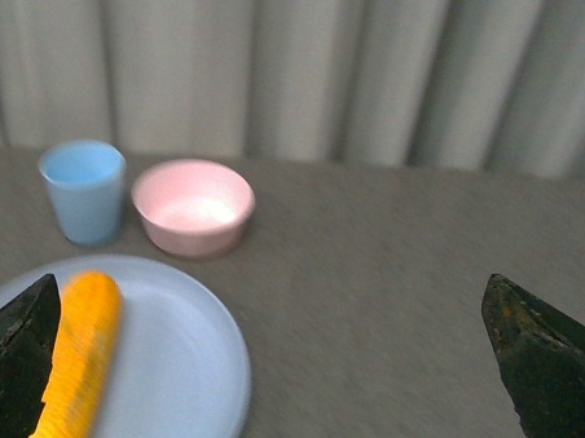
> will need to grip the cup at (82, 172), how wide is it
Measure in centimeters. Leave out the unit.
6.9
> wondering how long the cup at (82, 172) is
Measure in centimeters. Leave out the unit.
10.5
